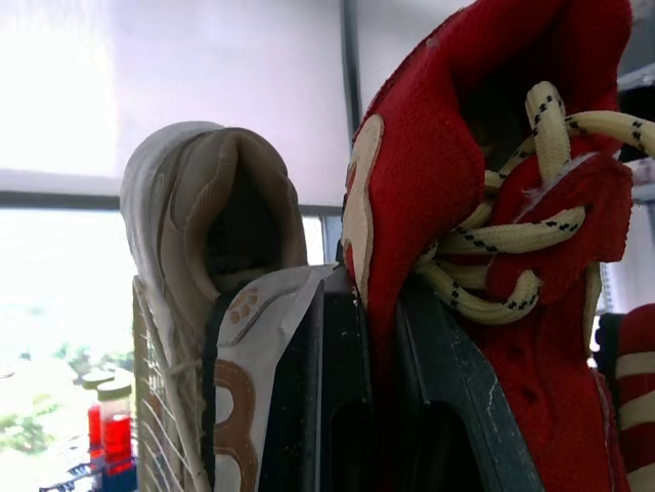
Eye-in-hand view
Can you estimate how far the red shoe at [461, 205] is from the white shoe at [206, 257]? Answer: 5.6 inches.
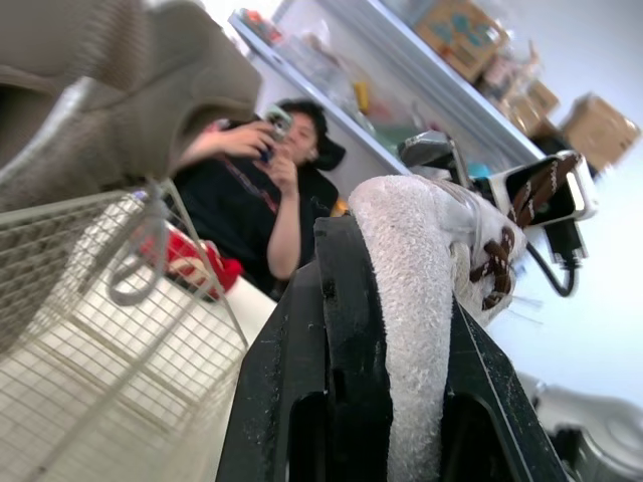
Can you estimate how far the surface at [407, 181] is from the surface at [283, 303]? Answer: 1.3 inches.
